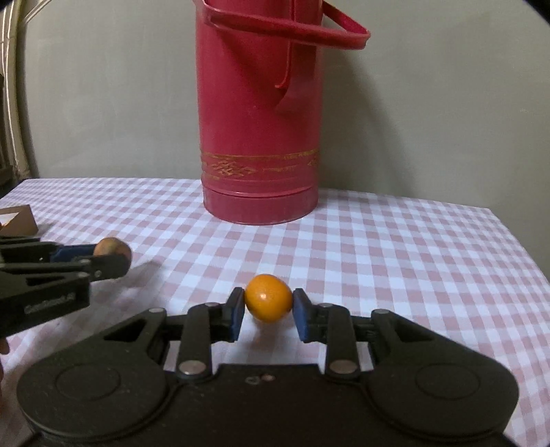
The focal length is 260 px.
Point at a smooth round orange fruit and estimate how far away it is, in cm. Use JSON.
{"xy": [268, 298], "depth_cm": 13.2}
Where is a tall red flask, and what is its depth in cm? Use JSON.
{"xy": [258, 52], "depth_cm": 18.9}
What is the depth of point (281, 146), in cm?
24.9
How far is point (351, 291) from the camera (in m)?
0.200
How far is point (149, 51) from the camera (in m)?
0.337
